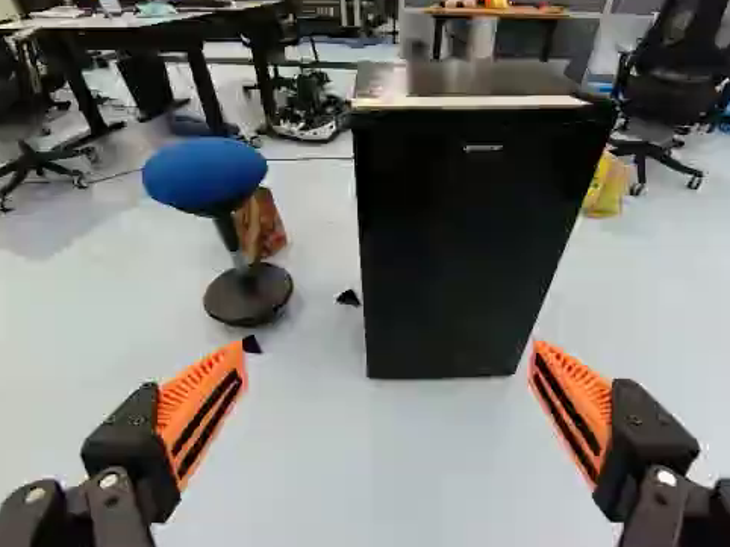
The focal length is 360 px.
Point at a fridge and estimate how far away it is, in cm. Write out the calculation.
Position in the image: (470, 234)
Edges: (360, 240), (570, 235)
Apparent size = sqrt((570 - 360)^2 + (240 - 235)^2) = 210 px
Physical size ≈ 45.0 cm
Distance from the camera = focal length * physical size / apparent size = 360 * 45.0 / 210 = 77.1 cm
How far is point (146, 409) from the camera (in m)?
0.125
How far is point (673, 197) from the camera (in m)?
1.953
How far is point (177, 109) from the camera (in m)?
3.184
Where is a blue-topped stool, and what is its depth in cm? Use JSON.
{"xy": [205, 176], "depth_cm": 92.4}
